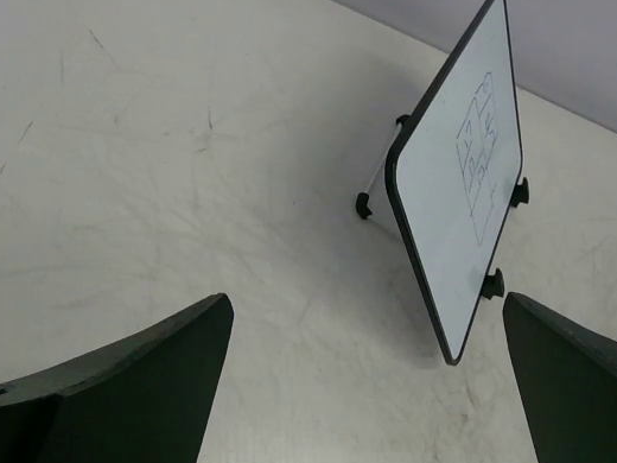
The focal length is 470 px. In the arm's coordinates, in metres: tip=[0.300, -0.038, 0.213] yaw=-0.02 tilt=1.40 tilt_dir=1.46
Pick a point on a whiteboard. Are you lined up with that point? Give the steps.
Whiteboard: at (455, 157)
Where the gripper would land if lowered vertically: (220, 403)
Gap right in the picture ≈ 0.124 m
Gap up in the picture ≈ 0.175 m
Picture right, in the arm's axes = (cos(yaw), sin(yaw)) = (cos(-0.02), sin(-0.02)) = (1.000, -0.020)
Picture up, in the arm's axes = (-sin(yaw), cos(yaw)) = (0.020, 1.000)
Move = gap right · picture right + gap up · picture up = 0.124 · (1.000, -0.020) + 0.175 · (0.020, 1.000) = (0.128, 0.173) m
Goal = tip + move = (0.300, -0.038) + (0.128, 0.173) = (0.428, 0.135) m
Length of the move = √(0.128² + 0.173²) = 0.215 m
Lined up (within 0.02 m)? 0.215 ≥ 0.02, so no
